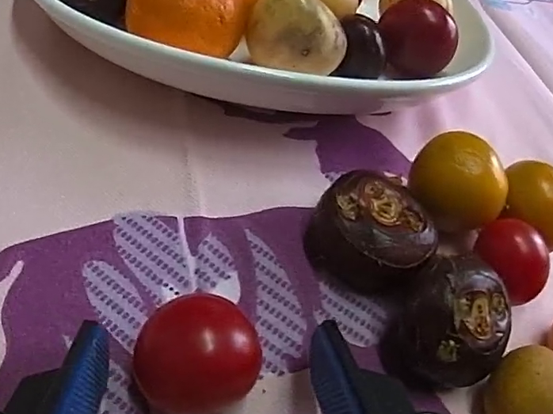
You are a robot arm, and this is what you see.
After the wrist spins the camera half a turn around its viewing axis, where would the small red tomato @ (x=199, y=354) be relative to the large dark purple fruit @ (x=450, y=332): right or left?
right
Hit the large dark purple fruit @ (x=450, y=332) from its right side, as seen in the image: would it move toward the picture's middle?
yes
